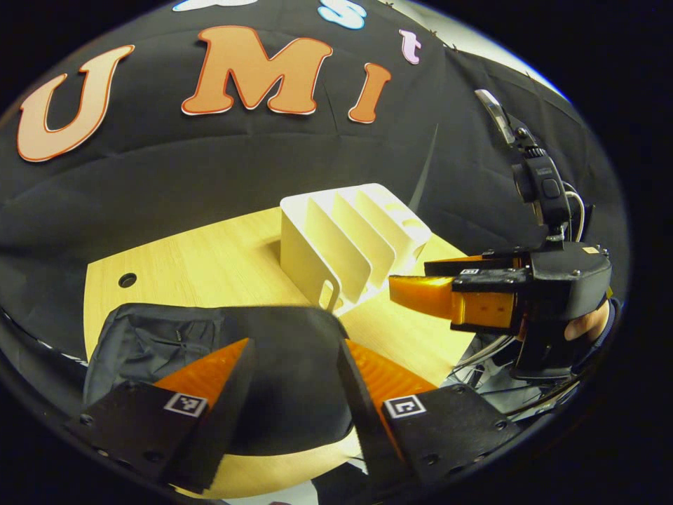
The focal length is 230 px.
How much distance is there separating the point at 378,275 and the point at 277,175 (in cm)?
43.3

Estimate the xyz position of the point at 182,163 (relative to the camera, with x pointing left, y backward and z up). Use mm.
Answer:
(343, -391, 242)

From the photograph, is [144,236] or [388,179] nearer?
[144,236]

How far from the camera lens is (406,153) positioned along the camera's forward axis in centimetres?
95.6

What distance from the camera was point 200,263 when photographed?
0.471m

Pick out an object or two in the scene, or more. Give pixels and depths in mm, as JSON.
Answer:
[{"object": "wooden table", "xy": [209, 266], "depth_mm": 471}, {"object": "white bookshelf", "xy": [345, 238], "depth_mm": 448}, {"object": "black schoolbag", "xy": [181, 340], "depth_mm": 262}]

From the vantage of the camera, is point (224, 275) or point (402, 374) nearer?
point (402, 374)

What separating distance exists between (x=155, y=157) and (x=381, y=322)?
2.166ft

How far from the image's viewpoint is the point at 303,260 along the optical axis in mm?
434

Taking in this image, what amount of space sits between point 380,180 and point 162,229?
90.4cm

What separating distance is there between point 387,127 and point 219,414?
3.158 feet

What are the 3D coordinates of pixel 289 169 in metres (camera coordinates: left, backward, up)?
(0.134, -0.630, 0.289)

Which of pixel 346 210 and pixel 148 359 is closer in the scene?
pixel 148 359

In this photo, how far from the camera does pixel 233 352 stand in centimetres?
10.8

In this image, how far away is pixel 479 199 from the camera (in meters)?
1.001

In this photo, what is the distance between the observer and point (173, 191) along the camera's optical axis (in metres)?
0.427

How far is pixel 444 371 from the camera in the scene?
407 mm

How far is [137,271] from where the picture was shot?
1.274 ft
